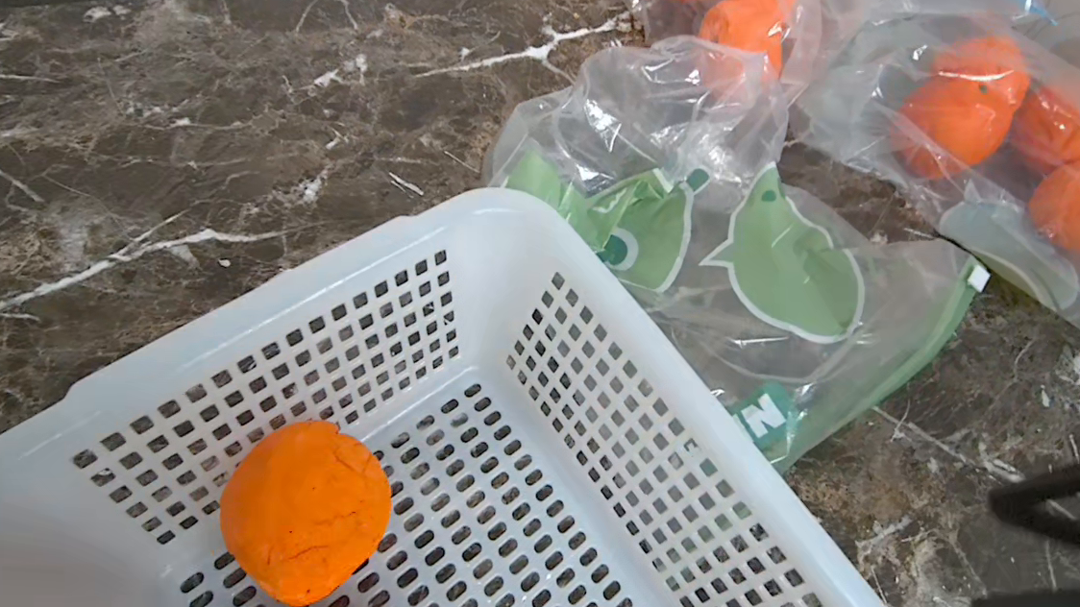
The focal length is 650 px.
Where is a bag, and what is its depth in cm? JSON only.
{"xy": [802, 316], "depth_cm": 34.3}
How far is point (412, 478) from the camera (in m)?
0.337
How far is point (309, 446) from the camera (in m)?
0.275
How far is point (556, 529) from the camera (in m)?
0.339
